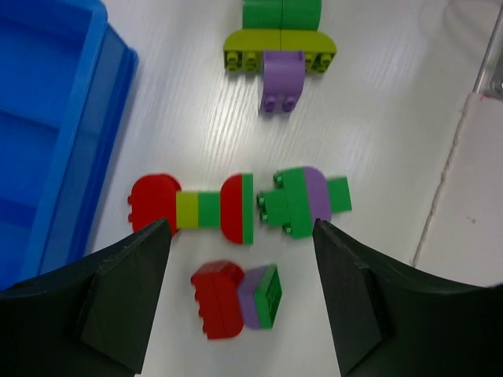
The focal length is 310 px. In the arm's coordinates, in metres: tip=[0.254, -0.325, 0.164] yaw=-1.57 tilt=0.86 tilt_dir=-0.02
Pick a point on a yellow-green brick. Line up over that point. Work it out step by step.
Yellow-green brick: pixel (187, 200)
Going straight down, the gripper lands at: (242, 207)
Offset right in the image ~ -0.047 m
Offset up in the image ~ 0.006 m
Image right, in the arm's axes = (cos(yaw), sin(yaw)) = (cos(-1.57), sin(-1.57)) = (0.001, -1.000)
Image up, in the arm's axes = (-sin(yaw), cos(yaw)) = (1.000, 0.001)
Move = offset right * image right + offset up * image up = -0.047 * (0.001, -1.000) + 0.006 * (1.000, 0.001) = (0.006, 0.047) m
Goal = tip + move = (0.254, -0.325) + (0.006, 0.047) = (0.260, -0.278) m
Distance to move = sqrt(0.006**2 + 0.047**2) = 0.047 m
Lined up before the move (within 0.02 m)? 0.047 >= 0.02, so no
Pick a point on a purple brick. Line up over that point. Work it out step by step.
Purple brick: pixel (247, 288)
Going straight down, the gripper lands at: (242, 207)
Offset right in the image ~ 0.004 m
Offset up in the image ~ -0.067 m
Image right, in the arm's axes = (cos(yaw), sin(yaw)) = (cos(-1.57), sin(-1.57)) = (0.001, -1.000)
Image up, in the arm's axes = (-sin(yaw), cos(yaw)) = (1.000, 0.001)
Move = offset right * image right + offset up * image up = 0.004 * (0.001, -1.000) + (-0.067) * (1.000, 0.001) = (-0.067, -0.004) m
Goal = tip + move = (0.254, -0.325) + (-0.067, -0.004) = (0.187, -0.329) m
Distance to move = sqrt((-0.067)**2 + (-0.004)**2) = 0.067 m
Lined up before the move (within 0.02 m)? 0.067 >= 0.02, so no
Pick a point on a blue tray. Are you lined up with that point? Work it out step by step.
Blue tray: pixel (67, 67)
Going straight down, the gripper lands at: (242, 207)
Offset right in the image ~ -0.159 m
Offset up in the image ~ 0.128 m
Image right, in the arm's axes = (cos(yaw), sin(yaw)) = (cos(-1.57), sin(-1.57)) = (0.001, -1.000)
Image up, in the arm's axes = (-sin(yaw), cos(yaw)) = (1.000, 0.001)
Move = offset right * image right + offset up * image up = -0.159 * (0.001, -1.000) + 0.128 * (1.000, 0.001) = (0.128, 0.159) m
Goal = tip + move = (0.254, -0.325) + (0.128, 0.159) = (0.382, -0.166) m
Distance to move = sqrt(0.128**2 + 0.159**2) = 0.204 m
Lined up (within 0.02 m)? 0.204 >= 0.02, so no
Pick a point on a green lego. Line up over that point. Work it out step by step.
Green lego: pixel (268, 294)
Going straight down, the gripper lands at: (242, 207)
Offset right in the image ~ 0.022 m
Offset up in the image ~ -0.071 m
Image right, in the arm's axes = (cos(yaw), sin(yaw)) = (cos(-1.57), sin(-1.57)) = (0.001, -1.000)
Image up, in the arm's axes = (-sin(yaw), cos(yaw)) = (1.000, 0.001)
Move = offset right * image right + offset up * image up = 0.022 * (0.001, -1.000) + (-0.071) * (1.000, 0.001) = (-0.071, -0.022) m
Goal = tip + move = (0.254, -0.325) + (-0.071, -0.022) = (0.183, -0.347) m
Distance to move = sqrt((-0.071)**2 + (-0.022)**2) = 0.074 m
Lined up before the move (within 0.02 m)? 0.074 >= 0.02, so no
